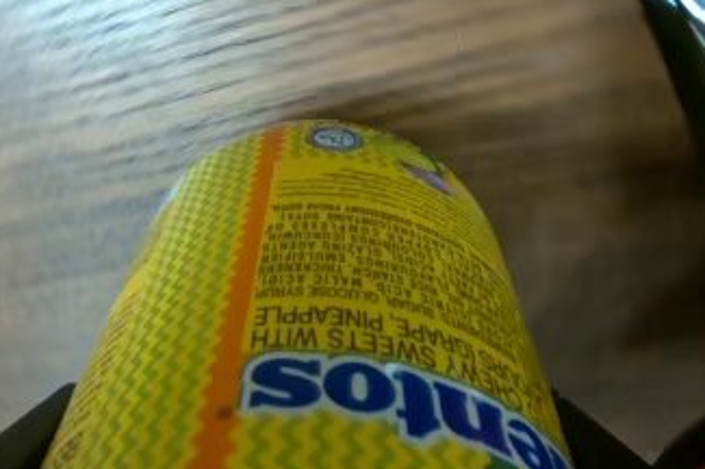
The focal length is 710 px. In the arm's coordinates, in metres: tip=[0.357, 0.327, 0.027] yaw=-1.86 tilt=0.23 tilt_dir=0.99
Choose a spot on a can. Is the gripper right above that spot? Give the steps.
Can: pixel (309, 411)
Where the gripper would land: (353, 285)
Error right in the picture ≈ 0.006 m (as if seen from straight overhead; perspective puts the point's pixel left of the landing spot)
Error up in the picture ≈ 0.025 m (as if seen from straight overhead; perspective puts the point's pixel below the landing spot)
Picture right, in the arm's axes = (cos(yaw), sin(yaw)) = (cos(-1.86), sin(-1.86)) = (-0.285, -0.958)
Picture up, in the arm's axes = (-sin(yaw), cos(yaw)) = (0.958, -0.285)
Move = error right · picture right + error up · picture up = 0.006 · (-0.285, -0.958) + 0.025 · (0.958, -0.285) = (0.022, -0.013) m
New position = tip + move = (0.357, 0.327) + (0.022, -0.013) = (0.379, 0.314) m
Distance to move = √(0.022² + (-0.013)²) = 0.026 m
Lined up (within 0.02 m)? 0.026 ≥ 0.02, so no
